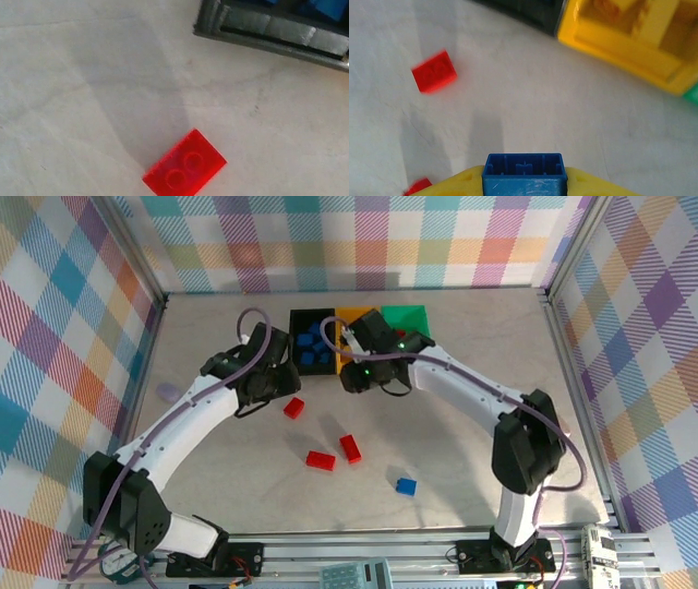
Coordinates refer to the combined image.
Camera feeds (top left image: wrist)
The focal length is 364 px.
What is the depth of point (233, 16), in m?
0.23
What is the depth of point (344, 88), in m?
0.28
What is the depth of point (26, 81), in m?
0.24
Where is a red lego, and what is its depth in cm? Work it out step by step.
Location: (184, 170)
Edge pixels: (158, 195), (211, 144)
Apparent size = √((211 − 158)² + (195 − 144)²) = 74 px
Real size ≈ 4.7 cm
Distance = focal length × real size / apparent size = 364 × 4.7 / 74 = 23.1 cm
